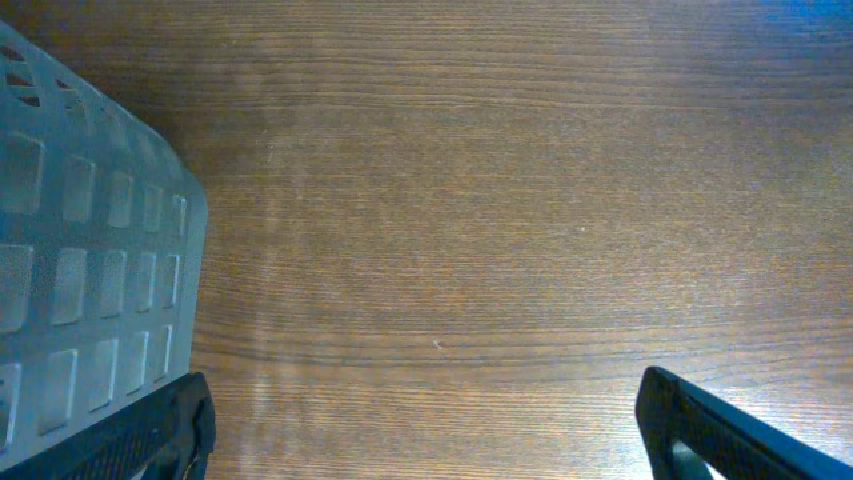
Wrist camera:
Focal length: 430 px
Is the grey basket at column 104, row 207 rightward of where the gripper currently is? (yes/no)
No
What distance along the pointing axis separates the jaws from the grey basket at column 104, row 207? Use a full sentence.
Looking down the gripper's axis, the fingertips are behind the grey basket at column 104, row 207 by 0.09 meters.
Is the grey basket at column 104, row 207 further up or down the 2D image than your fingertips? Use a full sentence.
The grey basket at column 104, row 207 is further up in the 2D image.
